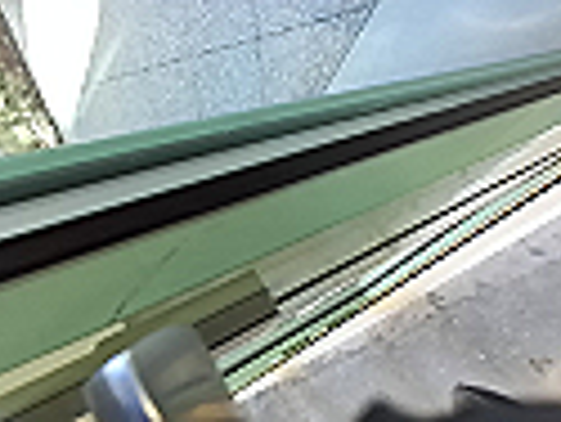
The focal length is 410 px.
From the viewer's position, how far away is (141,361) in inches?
6.35

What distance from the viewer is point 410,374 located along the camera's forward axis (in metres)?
1.38

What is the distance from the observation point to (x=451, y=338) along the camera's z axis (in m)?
1.24

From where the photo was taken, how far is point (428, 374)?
52.01 inches

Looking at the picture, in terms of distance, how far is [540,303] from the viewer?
1.02 m

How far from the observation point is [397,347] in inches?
55.03

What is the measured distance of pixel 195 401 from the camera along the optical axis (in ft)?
0.56

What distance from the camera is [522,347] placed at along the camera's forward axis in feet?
3.58

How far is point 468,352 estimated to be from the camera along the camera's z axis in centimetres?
121.1
